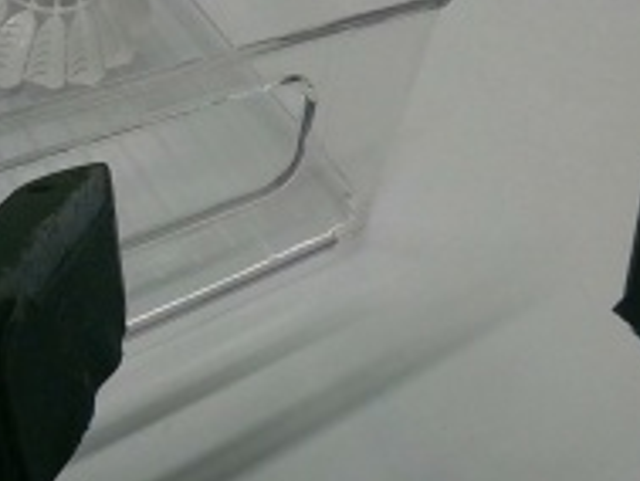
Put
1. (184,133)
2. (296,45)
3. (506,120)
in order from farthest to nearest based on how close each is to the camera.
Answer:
(506,120) → (184,133) → (296,45)

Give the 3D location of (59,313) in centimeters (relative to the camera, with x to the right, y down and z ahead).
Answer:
(-2.9, 0.8, 8.2)

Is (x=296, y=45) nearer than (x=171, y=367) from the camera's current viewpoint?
Yes

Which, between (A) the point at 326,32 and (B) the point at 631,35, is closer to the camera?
(A) the point at 326,32

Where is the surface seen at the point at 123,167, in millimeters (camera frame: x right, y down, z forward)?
(-54, -20, 204)

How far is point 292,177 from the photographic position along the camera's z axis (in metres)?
0.212

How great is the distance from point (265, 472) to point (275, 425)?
11 millimetres

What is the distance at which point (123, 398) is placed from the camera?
16.4cm

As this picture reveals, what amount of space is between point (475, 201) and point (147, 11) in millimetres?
120

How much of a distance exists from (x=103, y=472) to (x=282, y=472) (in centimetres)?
3.8

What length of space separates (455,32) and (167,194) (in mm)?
133

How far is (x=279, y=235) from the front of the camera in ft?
0.651

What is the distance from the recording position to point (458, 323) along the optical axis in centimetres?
19.1

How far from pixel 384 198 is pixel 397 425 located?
7.0 cm

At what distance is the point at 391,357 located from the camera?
0.596 ft

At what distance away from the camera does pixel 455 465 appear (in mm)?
166

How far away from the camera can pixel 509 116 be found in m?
0.246

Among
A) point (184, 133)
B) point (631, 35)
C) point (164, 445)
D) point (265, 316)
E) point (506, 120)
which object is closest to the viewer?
point (164, 445)

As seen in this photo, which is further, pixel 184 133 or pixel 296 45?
pixel 184 133

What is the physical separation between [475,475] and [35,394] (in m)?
0.117

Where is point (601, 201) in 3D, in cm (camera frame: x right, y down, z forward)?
(8.7, -1.2, 22.8)

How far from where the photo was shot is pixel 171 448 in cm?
15.9

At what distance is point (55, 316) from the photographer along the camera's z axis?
0.081 meters
